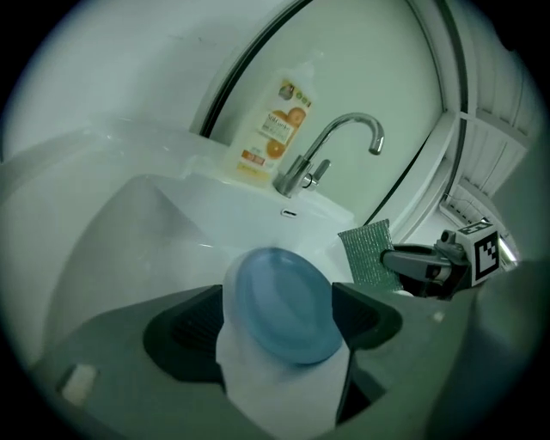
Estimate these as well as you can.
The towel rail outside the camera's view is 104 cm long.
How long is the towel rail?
104 cm
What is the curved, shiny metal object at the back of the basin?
A faucet
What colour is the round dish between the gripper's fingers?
Blue
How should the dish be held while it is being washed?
Firmly by its edges, without squeezing too hard
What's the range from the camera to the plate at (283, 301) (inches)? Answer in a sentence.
The plate at (283, 301) sits about 9.2 inches away.
